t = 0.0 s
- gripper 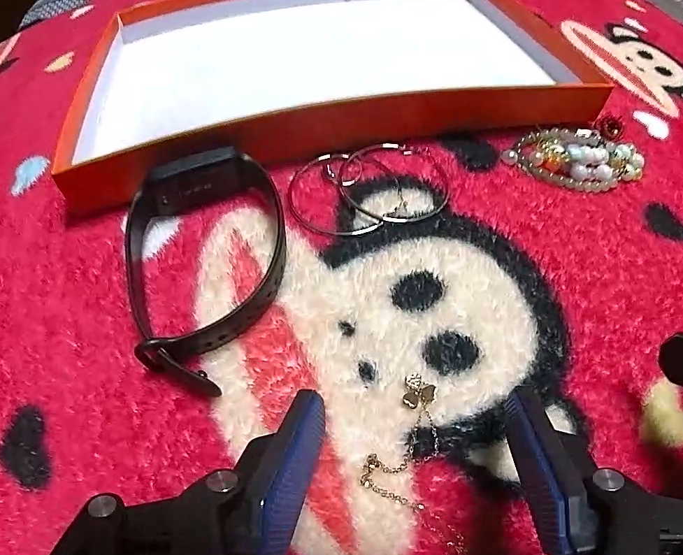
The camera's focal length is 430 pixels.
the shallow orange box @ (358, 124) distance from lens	188 mm
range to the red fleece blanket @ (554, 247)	169 mm
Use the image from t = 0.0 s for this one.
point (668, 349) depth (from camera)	111 mm
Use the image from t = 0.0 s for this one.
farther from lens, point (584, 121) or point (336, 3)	Point (336, 3)
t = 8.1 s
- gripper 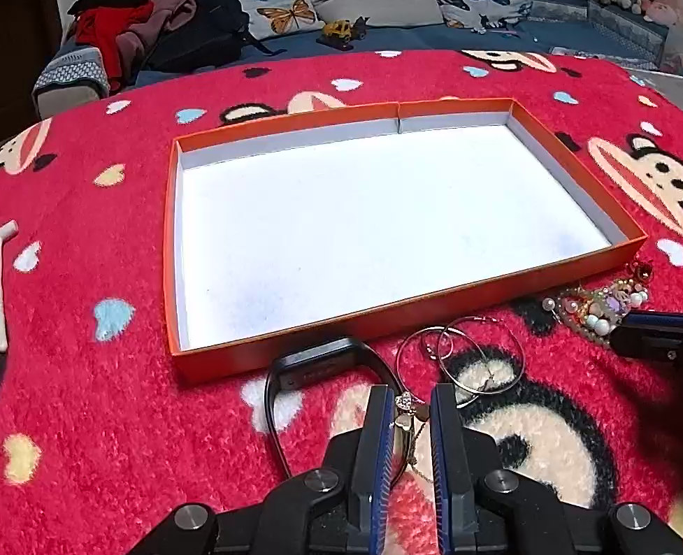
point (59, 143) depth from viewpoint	386 mm
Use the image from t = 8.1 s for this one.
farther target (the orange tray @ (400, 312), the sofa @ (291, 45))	The sofa
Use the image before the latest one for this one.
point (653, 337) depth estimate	143 mm
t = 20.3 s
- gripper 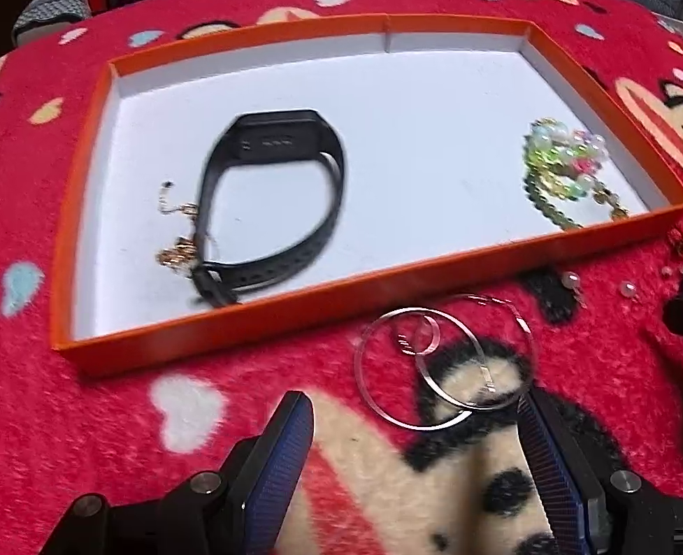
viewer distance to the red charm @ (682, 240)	184 mm
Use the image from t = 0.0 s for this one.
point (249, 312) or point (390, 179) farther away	Point (390, 179)
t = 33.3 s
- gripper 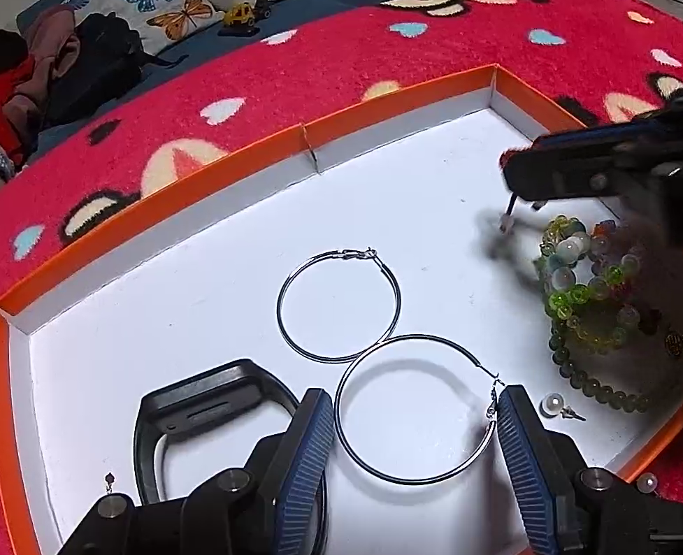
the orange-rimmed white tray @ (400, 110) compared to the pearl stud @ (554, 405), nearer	The pearl stud
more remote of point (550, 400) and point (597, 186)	Point (550, 400)
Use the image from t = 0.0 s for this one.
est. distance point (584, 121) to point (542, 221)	105 mm
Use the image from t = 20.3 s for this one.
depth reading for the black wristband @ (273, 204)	195 mm
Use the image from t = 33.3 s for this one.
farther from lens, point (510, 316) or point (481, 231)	Point (481, 231)
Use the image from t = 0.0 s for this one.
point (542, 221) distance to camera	177 mm
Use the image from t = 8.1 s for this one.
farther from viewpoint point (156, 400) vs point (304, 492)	Point (156, 400)
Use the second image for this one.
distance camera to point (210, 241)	274 mm
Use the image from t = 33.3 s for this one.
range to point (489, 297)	163 mm
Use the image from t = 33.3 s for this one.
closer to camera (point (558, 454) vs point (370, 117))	Point (558, 454)
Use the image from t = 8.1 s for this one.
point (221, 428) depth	198 mm
